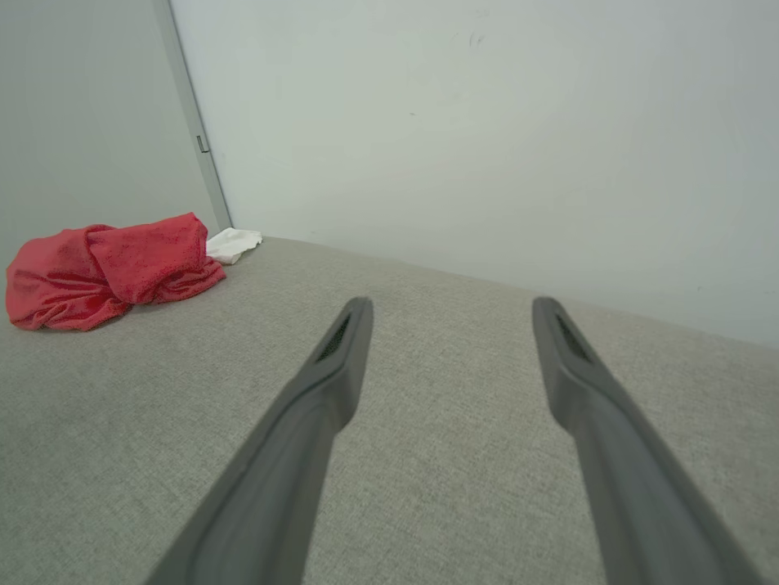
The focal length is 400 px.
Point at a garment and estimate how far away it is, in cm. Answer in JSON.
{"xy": [109, 270], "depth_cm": 35.6}
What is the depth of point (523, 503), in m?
0.196
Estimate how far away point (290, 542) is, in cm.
6.0
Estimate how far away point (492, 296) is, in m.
0.404
